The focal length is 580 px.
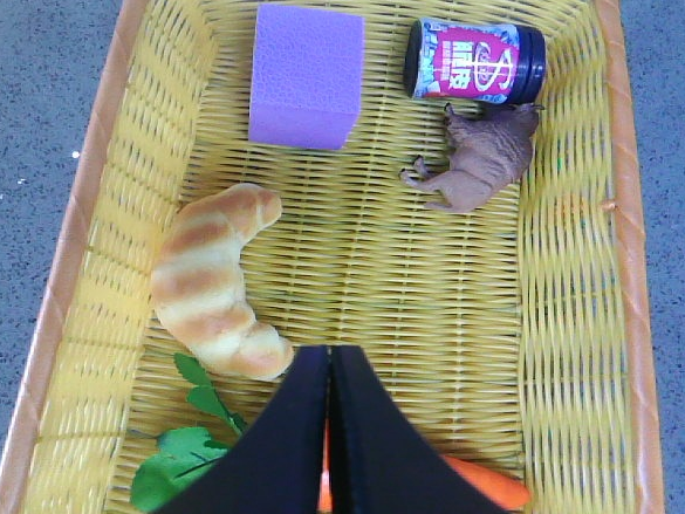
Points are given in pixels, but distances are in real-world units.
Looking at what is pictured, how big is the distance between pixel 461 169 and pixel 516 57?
75mm

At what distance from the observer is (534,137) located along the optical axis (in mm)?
377

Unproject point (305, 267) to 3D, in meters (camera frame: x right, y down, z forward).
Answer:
(-0.023, 0.006, 0.346)

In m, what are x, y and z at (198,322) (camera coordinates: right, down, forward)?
(-0.074, 0.034, 0.295)

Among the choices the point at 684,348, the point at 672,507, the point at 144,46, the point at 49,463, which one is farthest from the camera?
the point at 684,348

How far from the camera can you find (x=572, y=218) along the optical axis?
1.116 ft

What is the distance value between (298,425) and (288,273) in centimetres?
26.2

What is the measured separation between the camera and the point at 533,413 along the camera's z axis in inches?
12.92

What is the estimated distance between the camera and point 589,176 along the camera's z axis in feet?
1.108

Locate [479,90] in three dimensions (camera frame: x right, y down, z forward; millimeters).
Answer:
(85, -103, 359)

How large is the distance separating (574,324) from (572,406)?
43 mm

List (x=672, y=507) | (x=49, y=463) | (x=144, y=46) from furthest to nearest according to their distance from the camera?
(x=672, y=507), (x=144, y=46), (x=49, y=463)

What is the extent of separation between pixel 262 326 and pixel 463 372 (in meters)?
0.121

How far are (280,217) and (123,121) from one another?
10.3 cm

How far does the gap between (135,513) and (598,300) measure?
0.266 m

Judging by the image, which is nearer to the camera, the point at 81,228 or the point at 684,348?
the point at 81,228

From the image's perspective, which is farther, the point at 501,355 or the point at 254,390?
the point at 501,355

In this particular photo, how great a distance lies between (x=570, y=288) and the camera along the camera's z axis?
1.077 ft

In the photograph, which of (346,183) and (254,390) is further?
(346,183)

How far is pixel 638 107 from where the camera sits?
409 millimetres

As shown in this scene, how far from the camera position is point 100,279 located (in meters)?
0.284

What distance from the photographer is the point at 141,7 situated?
12.39 inches

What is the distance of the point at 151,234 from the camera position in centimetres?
32.1
